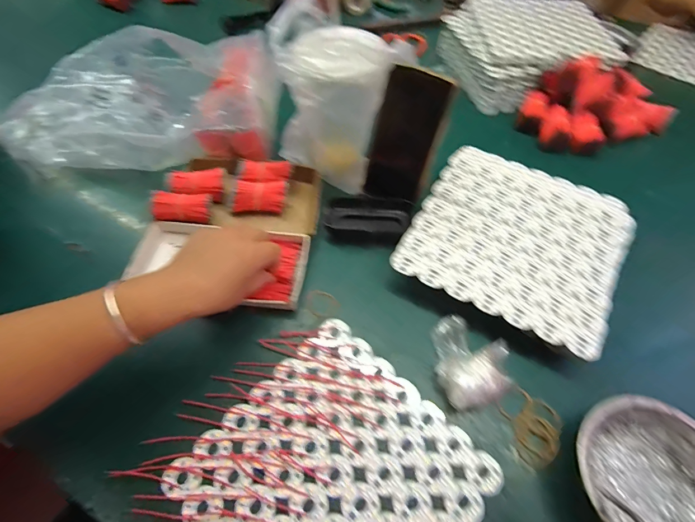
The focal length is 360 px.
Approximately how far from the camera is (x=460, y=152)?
49.8cm

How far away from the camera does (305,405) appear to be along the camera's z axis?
34.2cm

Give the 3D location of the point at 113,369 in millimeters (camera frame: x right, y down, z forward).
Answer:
(-240, 112, 370)

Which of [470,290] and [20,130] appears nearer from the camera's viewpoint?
[470,290]

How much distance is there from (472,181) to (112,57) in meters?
0.64

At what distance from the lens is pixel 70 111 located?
20.17 inches

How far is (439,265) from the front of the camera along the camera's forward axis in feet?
1.29

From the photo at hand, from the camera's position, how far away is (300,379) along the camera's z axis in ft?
1.17

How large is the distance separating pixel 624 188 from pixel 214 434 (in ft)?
2.09

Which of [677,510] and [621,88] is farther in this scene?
[621,88]

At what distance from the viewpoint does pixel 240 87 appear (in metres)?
0.54

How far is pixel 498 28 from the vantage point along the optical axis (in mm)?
614

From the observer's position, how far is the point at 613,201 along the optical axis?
45.4 cm

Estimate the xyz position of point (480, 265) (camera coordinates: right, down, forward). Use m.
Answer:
(0.146, 0.005, 0.395)

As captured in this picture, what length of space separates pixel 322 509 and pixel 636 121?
68.2cm

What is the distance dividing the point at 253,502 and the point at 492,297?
0.950ft

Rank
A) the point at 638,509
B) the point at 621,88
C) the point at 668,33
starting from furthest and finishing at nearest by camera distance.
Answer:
the point at 668,33
the point at 621,88
the point at 638,509

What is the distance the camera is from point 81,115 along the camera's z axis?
20.36 inches

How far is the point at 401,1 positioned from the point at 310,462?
2.980 ft

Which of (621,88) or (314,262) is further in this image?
(621,88)

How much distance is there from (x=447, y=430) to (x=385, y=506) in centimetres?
8.5

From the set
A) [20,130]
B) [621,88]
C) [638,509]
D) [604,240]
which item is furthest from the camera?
[621,88]

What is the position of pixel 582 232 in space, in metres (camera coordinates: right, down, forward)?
(0.275, -0.034, 0.420)
